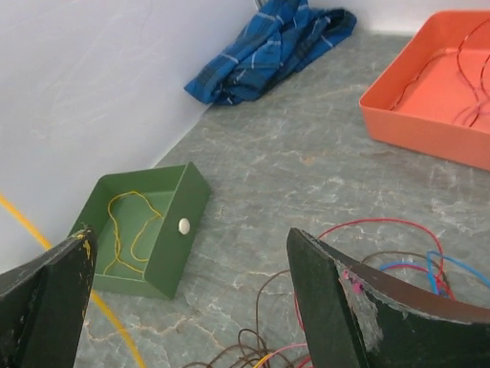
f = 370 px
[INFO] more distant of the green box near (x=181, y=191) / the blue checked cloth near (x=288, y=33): the blue checked cloth
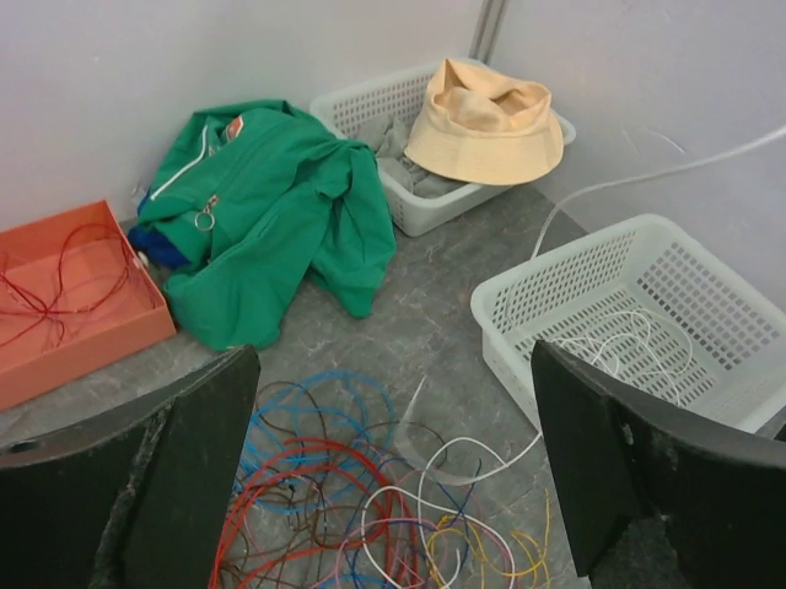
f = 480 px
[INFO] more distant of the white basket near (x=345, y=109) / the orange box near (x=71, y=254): the white basket
